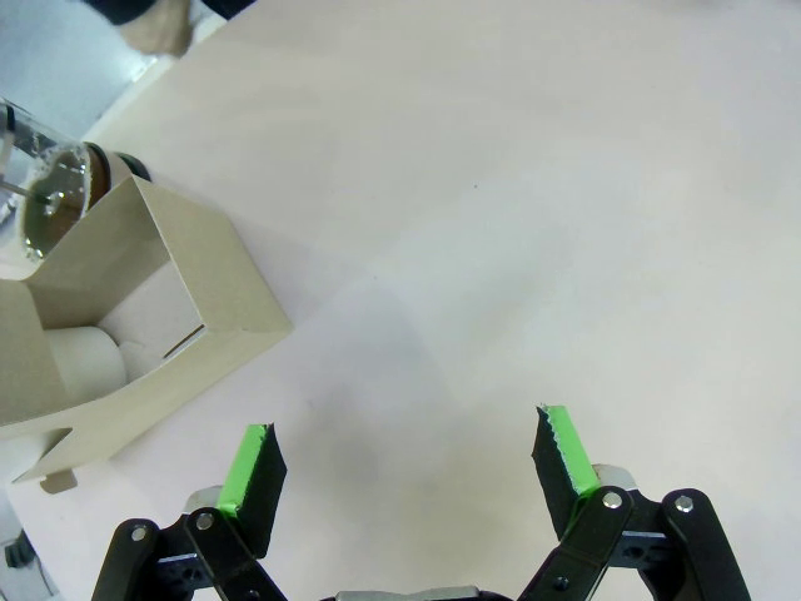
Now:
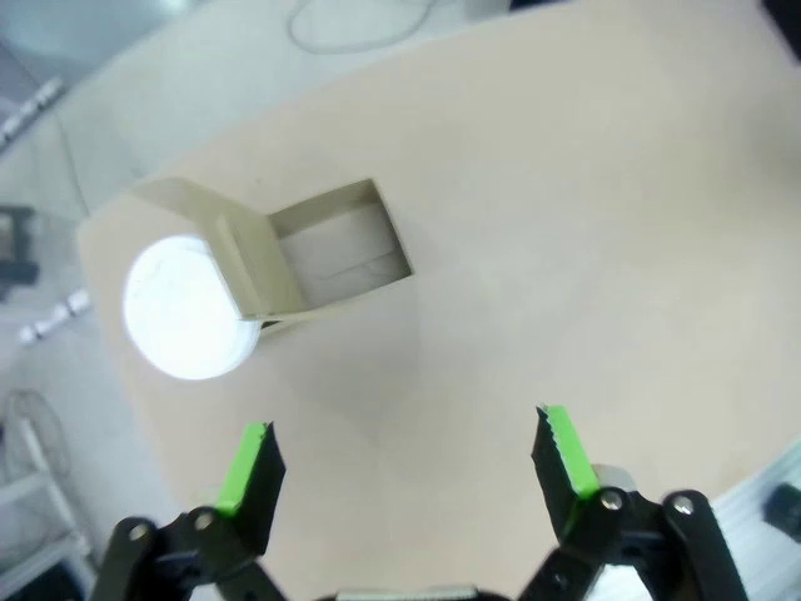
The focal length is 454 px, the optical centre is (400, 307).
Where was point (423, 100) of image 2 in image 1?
[270, 63]
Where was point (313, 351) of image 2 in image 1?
[178, 462]
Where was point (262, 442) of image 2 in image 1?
on the gripper
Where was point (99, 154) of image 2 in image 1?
hidden
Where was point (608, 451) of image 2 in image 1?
hidden
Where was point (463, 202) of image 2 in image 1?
[346, 187]
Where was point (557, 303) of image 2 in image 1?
[543, 320]
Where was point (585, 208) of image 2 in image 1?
[555, 146]
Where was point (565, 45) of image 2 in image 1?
out of view
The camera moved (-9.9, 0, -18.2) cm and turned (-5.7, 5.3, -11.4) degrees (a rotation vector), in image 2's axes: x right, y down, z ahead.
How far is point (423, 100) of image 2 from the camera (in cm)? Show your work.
In image 1: (270, 63)
Lens distortion: too large to triangulate
Estimated depth ~ 42.7 cm
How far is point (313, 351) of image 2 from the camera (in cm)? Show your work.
In image 1: (178, 462)
Lens distortion: too large to triangulate
Estimated depth ~ 43.5 cm
